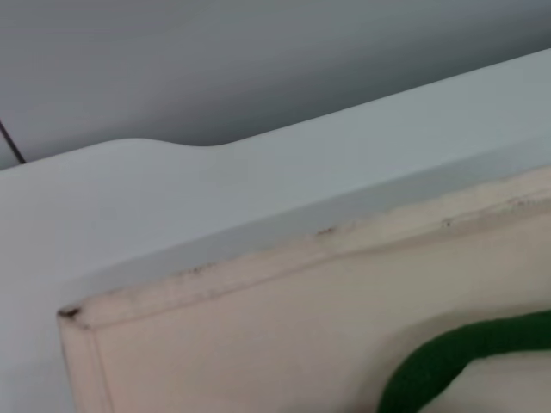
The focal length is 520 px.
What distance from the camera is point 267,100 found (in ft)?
0.92

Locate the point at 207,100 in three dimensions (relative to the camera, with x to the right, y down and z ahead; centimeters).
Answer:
(-3.2, -5.6, 26.8)

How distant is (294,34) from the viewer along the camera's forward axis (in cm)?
25.6

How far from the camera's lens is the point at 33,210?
231 millimetres

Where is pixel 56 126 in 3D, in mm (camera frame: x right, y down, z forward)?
(-102, -40, 254)

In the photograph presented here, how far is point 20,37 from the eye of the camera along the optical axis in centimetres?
21.5

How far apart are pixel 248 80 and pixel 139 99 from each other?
0.06 metres

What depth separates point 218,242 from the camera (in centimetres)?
22.5

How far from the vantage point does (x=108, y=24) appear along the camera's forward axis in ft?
0.73

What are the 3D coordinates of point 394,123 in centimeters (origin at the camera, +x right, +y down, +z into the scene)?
(5.8, -4.0, 24.5)

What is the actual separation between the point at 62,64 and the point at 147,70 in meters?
0.04

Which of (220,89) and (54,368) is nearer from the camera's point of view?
(54,368)

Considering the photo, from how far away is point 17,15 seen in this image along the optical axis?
8.21 inches

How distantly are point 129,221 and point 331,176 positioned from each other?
0.298ft

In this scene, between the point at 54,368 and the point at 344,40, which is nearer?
the point at 54,368

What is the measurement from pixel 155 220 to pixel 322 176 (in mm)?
76

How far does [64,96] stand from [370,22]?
15.2 cm

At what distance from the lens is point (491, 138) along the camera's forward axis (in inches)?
9.51

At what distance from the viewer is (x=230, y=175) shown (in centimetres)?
23.6

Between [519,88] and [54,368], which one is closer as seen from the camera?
[54,368]

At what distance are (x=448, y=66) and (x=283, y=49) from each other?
0.342ft
